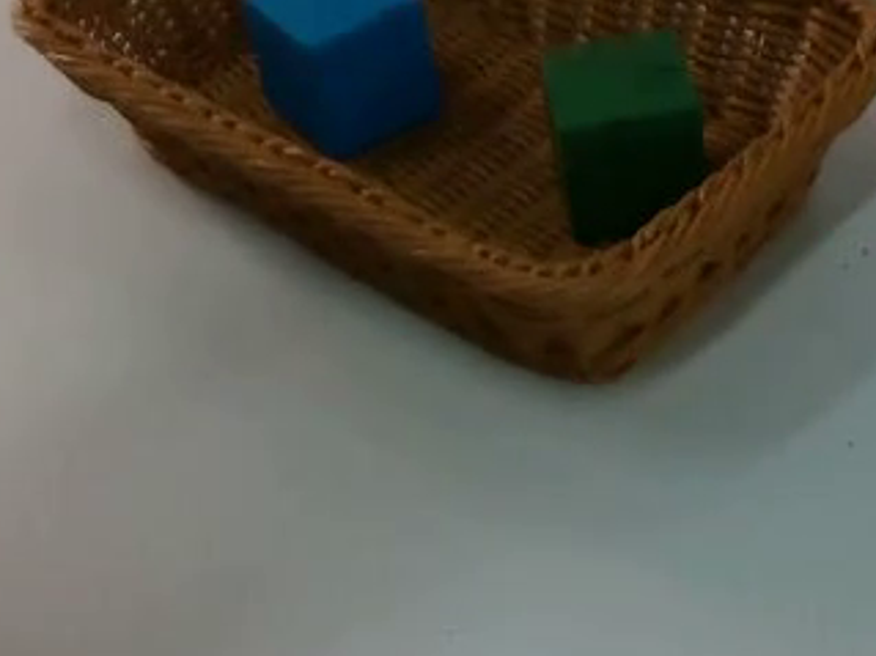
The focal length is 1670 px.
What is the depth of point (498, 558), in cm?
51.3
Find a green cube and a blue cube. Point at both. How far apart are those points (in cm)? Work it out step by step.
Green cube: pixel (624, 108), depth ≈ 55.8 cm
Blue cube: pixel (339, 26), depth ≈ 60.2 cm
Offset in the image plane ≈ 11.0 cm
Depth offset = 60.2 − 55.8 = 4.4 cm
Distance = √(offset in the image plane² + depth offset²) = √(11.0² + 4.4²) = 11.8 cm
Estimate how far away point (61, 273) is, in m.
0.611
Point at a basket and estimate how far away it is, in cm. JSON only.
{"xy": [797, 34], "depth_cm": 60.8}
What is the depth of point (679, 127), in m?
0.560
